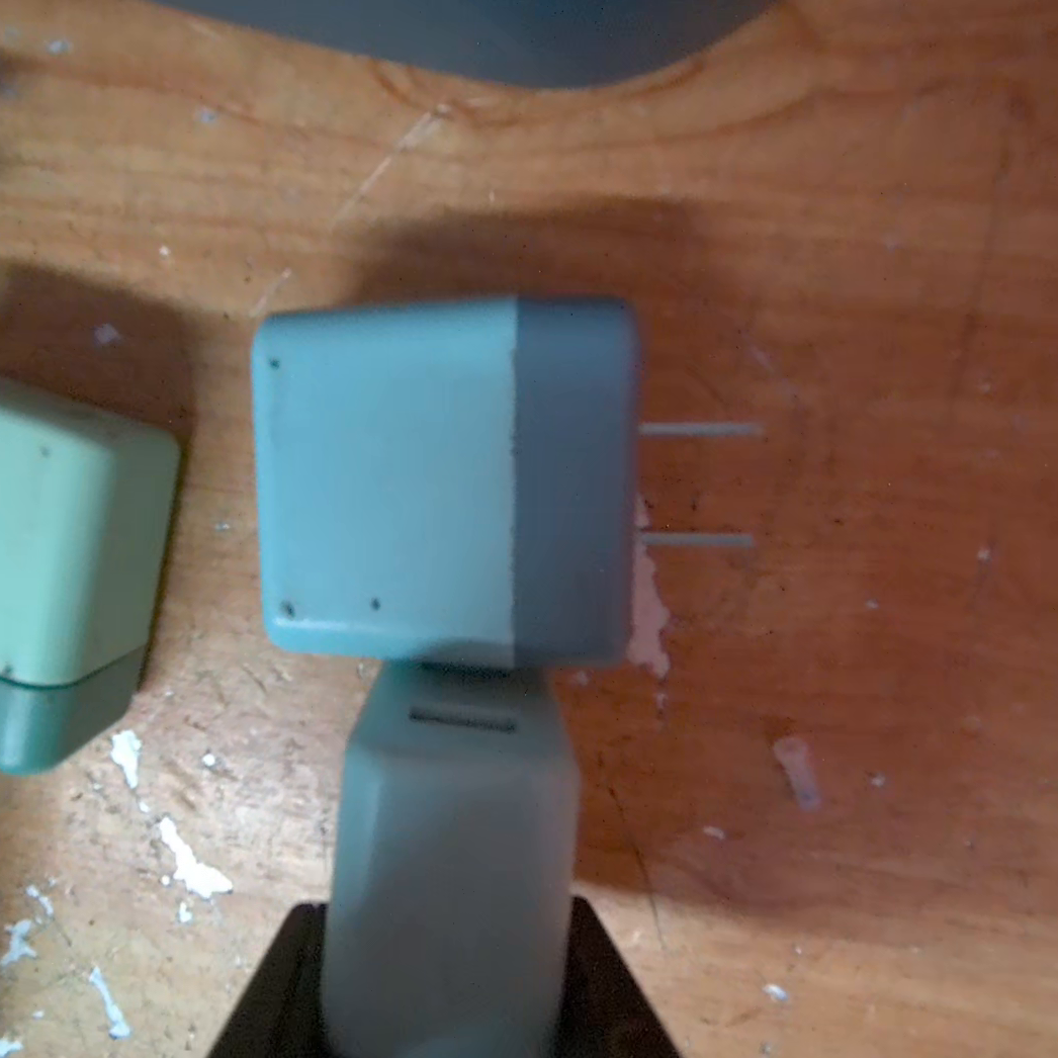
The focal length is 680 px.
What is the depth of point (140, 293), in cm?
10.7
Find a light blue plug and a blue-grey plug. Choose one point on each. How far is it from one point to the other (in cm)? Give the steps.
Light blue plug: pixel (389, 470), depth ≈ 8.0 cm
Blue-grey plug: pixel (450, 850), depth ≈ 6.9 cm
Gap in the image plane ≈ 3.8 cm
Depth gap = 8.0 − 6.9 = 1.1 cm
Distance = √(gap in the image plane² + depth gap²) = √(3.8² + 1.1²) = 4.0 cm
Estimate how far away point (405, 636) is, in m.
0.08
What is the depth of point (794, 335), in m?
0.10
